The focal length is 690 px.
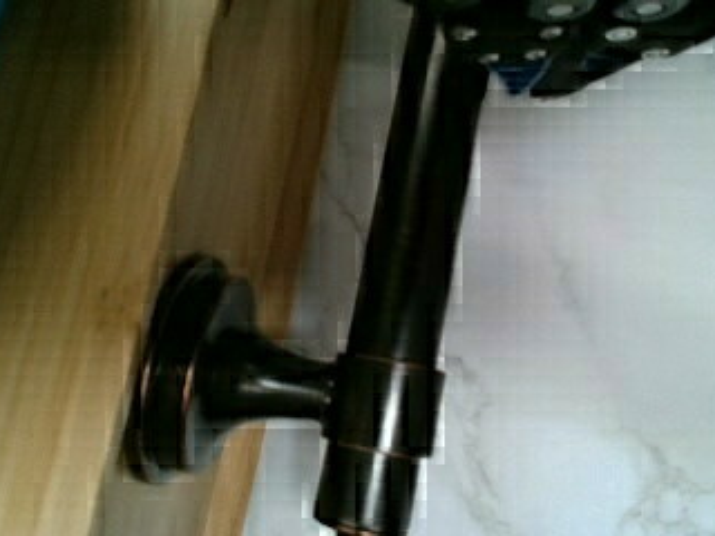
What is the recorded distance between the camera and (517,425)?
0.767 ft

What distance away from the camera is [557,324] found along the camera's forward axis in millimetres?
239

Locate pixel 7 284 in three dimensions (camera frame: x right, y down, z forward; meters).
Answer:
(-0.058, 0.003, 0.119)

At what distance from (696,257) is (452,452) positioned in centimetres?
10.9

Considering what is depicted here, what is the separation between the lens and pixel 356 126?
258 millimetres

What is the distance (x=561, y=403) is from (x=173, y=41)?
0.569ft

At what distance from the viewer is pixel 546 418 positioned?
233 millimetres

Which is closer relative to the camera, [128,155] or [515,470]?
[128,155]

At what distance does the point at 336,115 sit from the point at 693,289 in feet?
0.470

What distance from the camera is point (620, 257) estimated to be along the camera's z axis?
241 mm

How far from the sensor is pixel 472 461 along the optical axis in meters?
0.233

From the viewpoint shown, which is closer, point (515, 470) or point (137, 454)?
point (137, 454)

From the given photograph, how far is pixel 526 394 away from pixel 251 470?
9.6 cm

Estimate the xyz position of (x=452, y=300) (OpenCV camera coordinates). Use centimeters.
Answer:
(3.4, 1.2, 24.3)

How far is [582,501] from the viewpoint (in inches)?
8.96

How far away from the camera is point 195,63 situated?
0.123m

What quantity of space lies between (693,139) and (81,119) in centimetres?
21.1

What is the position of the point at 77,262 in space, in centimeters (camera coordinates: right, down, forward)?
(-4.7, -0.1, 11.8)

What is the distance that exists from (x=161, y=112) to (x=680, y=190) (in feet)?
0.632

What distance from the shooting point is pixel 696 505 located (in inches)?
8.83
